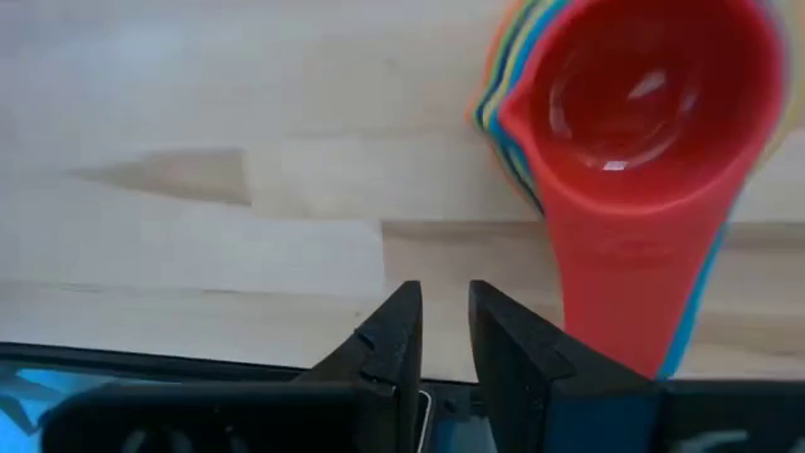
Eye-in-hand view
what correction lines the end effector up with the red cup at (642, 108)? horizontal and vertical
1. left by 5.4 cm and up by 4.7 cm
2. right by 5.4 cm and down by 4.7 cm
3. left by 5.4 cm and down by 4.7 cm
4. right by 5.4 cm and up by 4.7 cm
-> 4. right by 5.4 cm and up by 4.7 cm
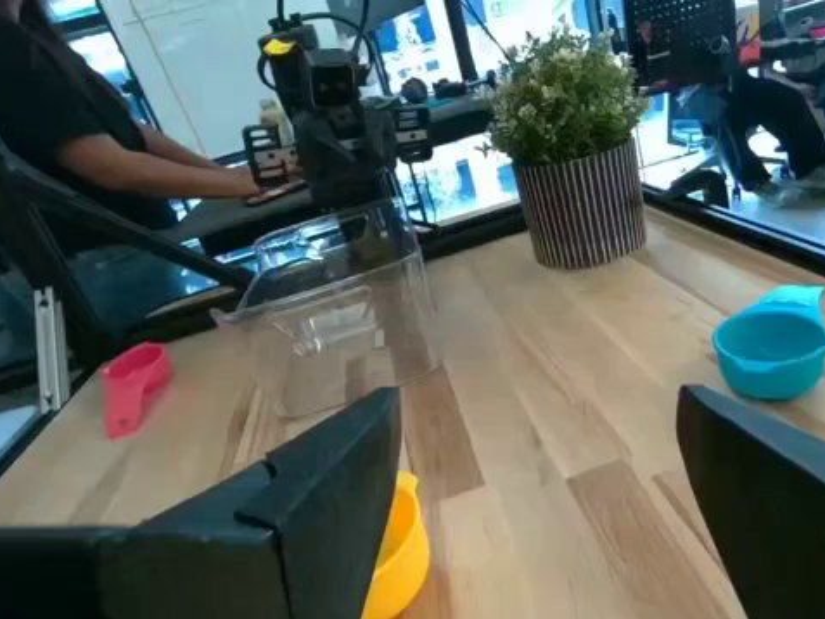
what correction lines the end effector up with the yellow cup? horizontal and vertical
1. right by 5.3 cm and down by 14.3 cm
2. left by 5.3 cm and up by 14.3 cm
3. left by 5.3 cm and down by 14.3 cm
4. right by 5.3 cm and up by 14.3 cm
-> 3. left by 5.3 cm and down by 14.3 cm
